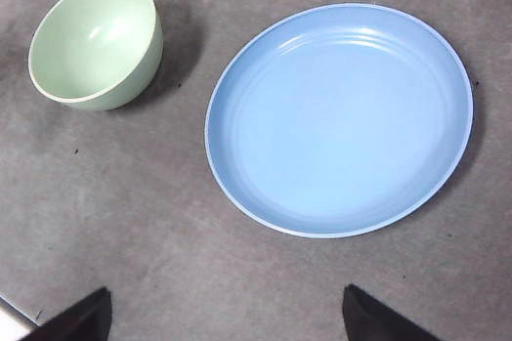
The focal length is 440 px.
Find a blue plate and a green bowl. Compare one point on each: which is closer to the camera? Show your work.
Blue plate: at (339, 117), depth ≈ 35.8 cm
Green bowl: at (96, 49), depth ≈ 46.0 cm
Comparison: 35.8 < 46.0
Closer: blue plate
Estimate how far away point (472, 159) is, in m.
0.320
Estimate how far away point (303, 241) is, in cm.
33.9
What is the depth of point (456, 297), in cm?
29.4
